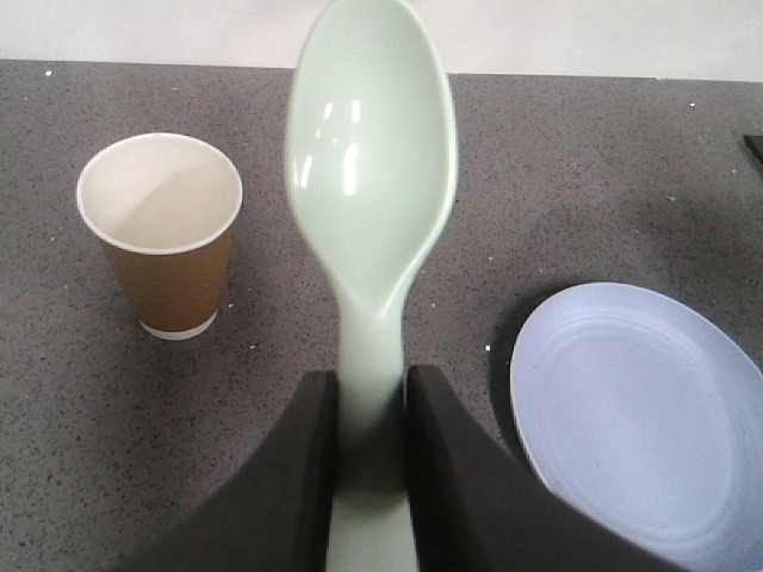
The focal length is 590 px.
<question>For a 4.4 cm opening, is the cup narrow enough?</question>
<answer>No</answer>
<question>Which of these is closer to the viewer: the cup or the spoon? Answer in a sentence.</question>
<answer>From the camera's viewpoint, the closer of the cup and the spoon is the spoon.</answer>
<question>What does the cup measure lengthwise? Measure in centimetres. Tell me briefly.</question>
<answer>The length of the cup is about 12.2 cm.</answer>
<question>How far is the plate from me, looking through this camera? Measure in centimetres. Answer in a sentence.</question>
<answer>From where the picture was taken, the plate is about 45.7 cm away.</answer>
